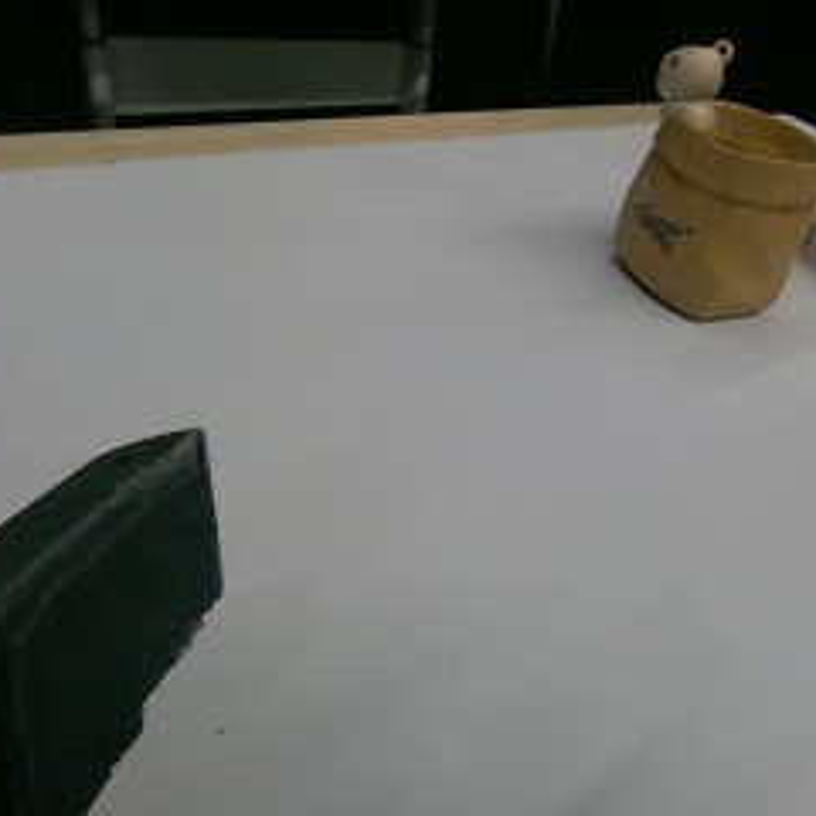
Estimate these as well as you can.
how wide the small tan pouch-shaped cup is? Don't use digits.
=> Eight centimetres
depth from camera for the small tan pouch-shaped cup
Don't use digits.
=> Thirty centimetres
